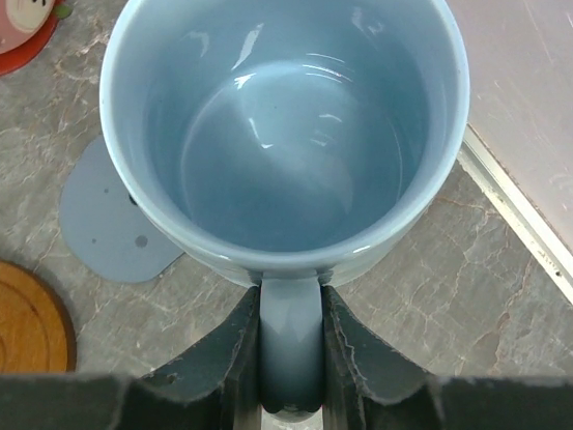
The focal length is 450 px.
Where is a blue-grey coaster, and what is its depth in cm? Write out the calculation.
Location: (111, 236)
Endpoints: (71, 172), (147, 280)
Apparent span = √((147 − 71)² + (280 − 172)²) = 132 px
Real span ≈ 7.6 cm
Depth = focal length × real span / apparent span = 450 × 7.6 / 132 = 25.9 cm
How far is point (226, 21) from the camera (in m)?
0.134
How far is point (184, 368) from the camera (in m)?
0.081
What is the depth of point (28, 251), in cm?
25.1
